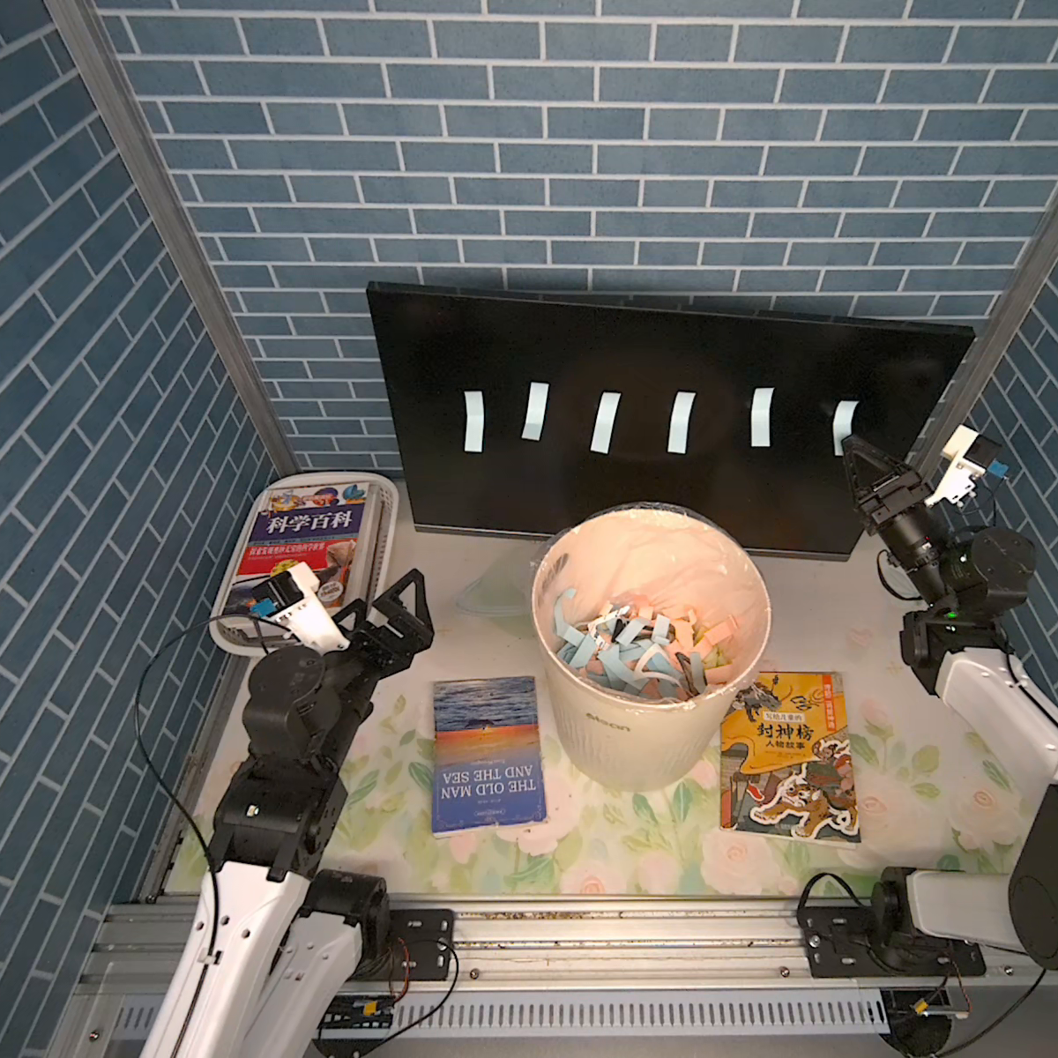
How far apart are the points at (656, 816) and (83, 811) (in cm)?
66.9
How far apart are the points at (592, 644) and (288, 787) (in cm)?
42.8
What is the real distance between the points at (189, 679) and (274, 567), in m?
0.193
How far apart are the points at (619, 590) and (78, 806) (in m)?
0.669
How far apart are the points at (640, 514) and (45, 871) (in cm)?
74.5
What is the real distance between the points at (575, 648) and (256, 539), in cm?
52.6
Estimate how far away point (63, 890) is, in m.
0.706
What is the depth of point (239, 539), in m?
1.026
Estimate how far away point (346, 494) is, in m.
1.047
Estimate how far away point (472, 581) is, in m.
1.084
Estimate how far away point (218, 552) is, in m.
1.006
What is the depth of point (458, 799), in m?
0.843
